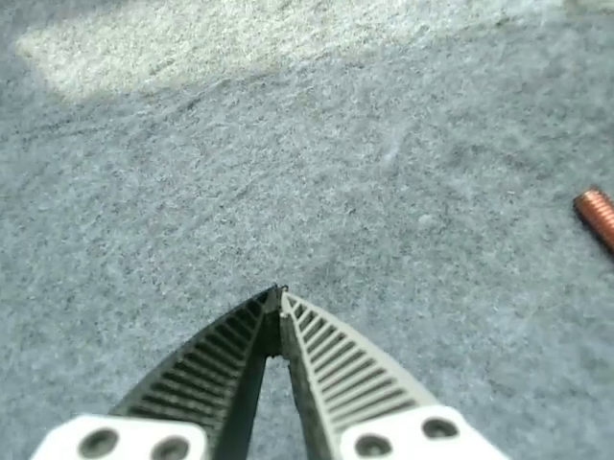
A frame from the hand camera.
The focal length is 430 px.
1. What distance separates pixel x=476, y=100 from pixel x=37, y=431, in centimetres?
About 20.4 cm, straight-line.
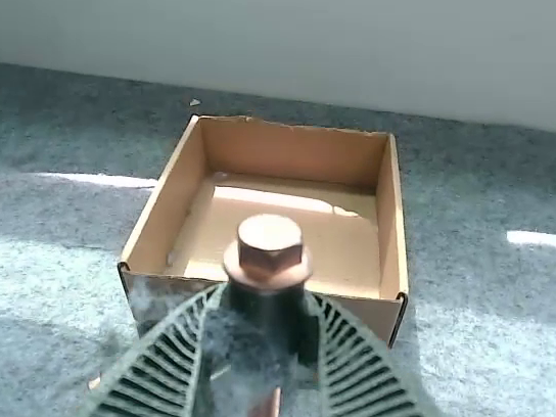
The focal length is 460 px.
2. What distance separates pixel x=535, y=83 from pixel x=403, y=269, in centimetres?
About 29.2 cm, straight-line.
